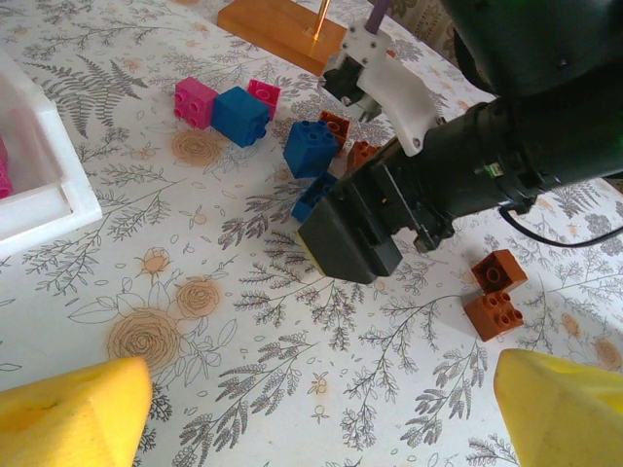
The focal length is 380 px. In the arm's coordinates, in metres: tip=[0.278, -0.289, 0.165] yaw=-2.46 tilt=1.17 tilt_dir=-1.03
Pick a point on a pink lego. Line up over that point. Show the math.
Pink lego: at (196, 97)
Spot straight below the gripper: below the image
Error right in the image ≈ -0.073 m
Error up in the image ≈ 0.261 m
Image right, in the arm's axes = (cos(yaw), sin(yaw)) = (cos(-2.46), sin(-2.46)) = (-0.777, -0.630)
Image up, in the arm's axes = (-sin(yaw), cos(yaw)) = (0.630, -0.777)
Move = error right × image right + error up × image up = -0.073 × (-0.777, -0.630) + 0.261 × (0.630, -0.777) = (0.221, -0.157) m
Target = tip + move = (0.278, -0.289) + (0.221, -0.157) = (0.499, -0.446) m
Distance to move = √(0.221² + (-0.157)²) = 0.271 m
Lined up before moving (within 0.02 m)? 0.271 ≥ 0.02, so no
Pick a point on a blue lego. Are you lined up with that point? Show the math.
Blue lego: at (240, 117)
Spot straight below the gripper: below the image
Error right in the image ≈ -0.034 m
Error up in the image ≈ 0.252 m
Image right, in the arm's axes = (cos(yaw), sin(yaw)) = (cos(-2.46), sin(-2.46)) = (-0.777, -0.630)
Image up, in the arm's axes = (-sin(yaw), cos(yaw)) = (0.630, -0.777)
Move = error right × image right + error up × image up = -0.034 × (-0.777, -0.630) + 0.252 × (0.630, -0.777) = (0.185, -0.174) m
Target = tip + move = (0.278, -0.289) + (0.185, -0.174) = (0.463, -0.463) m
Distance to move = √(0.185² + (-0.174)²) = 0.254 m
Lined up (within 0.02 m)? 0.254 ≥ 0.02, so no
